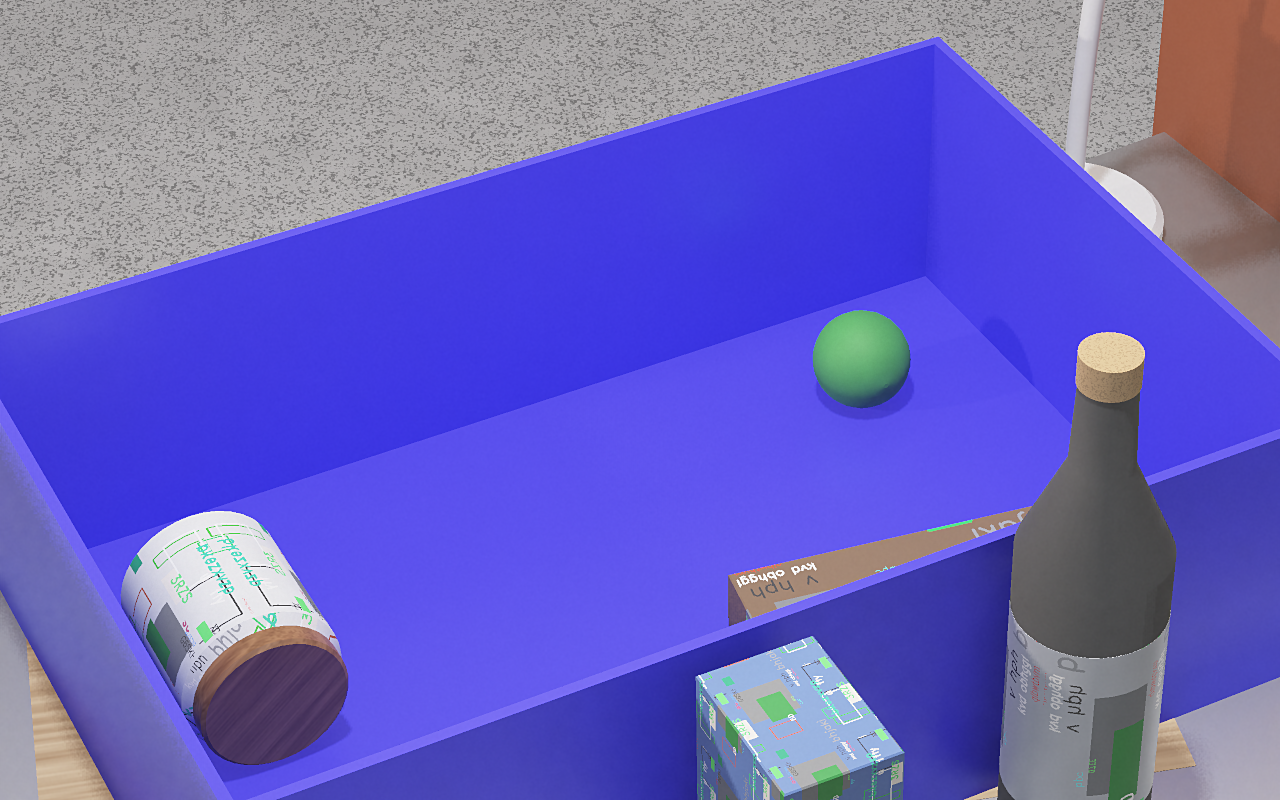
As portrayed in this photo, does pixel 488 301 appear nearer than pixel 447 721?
No

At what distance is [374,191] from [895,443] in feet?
4.592

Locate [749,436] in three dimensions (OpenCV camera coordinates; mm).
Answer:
(63, 21, 1944)

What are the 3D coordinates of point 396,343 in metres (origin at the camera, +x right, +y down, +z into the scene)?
(-0.137, -0.032, 1.898)

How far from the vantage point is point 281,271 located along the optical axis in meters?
1.831

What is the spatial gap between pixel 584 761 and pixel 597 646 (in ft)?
0.800

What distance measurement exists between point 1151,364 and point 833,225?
246 millimetres

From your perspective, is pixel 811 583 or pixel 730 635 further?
pixel 811 583

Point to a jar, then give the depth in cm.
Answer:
(235, 637), 169.6 cm

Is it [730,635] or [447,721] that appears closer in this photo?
[730,635]

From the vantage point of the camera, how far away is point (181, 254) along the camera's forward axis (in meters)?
3.182

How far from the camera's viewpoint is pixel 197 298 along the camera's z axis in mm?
1815

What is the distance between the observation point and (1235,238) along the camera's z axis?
6.866ft

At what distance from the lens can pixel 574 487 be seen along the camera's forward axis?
191.1cm

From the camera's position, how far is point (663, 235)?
1.945m

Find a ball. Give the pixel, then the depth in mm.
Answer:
(861, 359), 1925 mm

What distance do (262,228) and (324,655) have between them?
5.072ft

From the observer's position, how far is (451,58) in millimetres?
3442

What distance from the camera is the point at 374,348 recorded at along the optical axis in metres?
1.892
